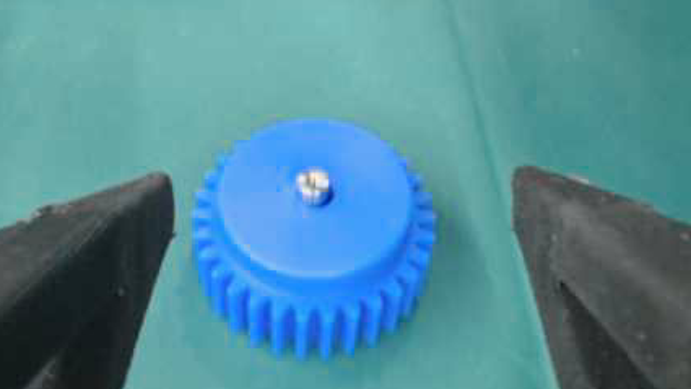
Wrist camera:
Q: Guess how far the gear at pixel (312, 220) is from the lens.
A: 382 millimetres.
Q: Would the gear at pixel (312, 220) make it through a 60 millimetres-wide passage?
A: Nope.
